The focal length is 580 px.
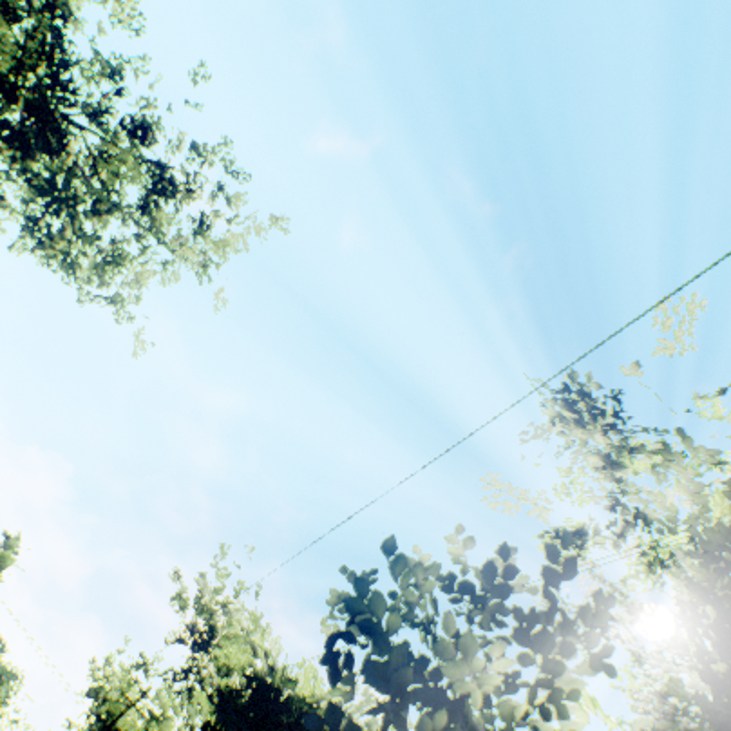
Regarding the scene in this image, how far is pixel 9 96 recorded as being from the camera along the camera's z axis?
1537cm

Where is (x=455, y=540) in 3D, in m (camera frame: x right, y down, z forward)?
(0.37, 0.77, 2.49)

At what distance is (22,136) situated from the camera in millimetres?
12629

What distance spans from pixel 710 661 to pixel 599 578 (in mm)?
9146

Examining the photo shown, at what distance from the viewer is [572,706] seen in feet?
5.47

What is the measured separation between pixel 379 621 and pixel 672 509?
92 cm

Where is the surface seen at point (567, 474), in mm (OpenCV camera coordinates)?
(3511, 2032, 10679)

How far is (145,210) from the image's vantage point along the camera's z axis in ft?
56.2

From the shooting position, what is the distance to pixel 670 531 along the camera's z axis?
1.62m

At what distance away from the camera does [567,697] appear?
1303 millimetres

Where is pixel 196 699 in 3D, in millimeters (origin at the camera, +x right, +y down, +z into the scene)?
(-2482, 4901, 7662)

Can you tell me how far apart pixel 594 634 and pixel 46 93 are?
1967 cm

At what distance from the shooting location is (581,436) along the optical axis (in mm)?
8940

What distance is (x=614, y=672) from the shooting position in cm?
139

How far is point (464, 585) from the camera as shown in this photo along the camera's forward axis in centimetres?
237
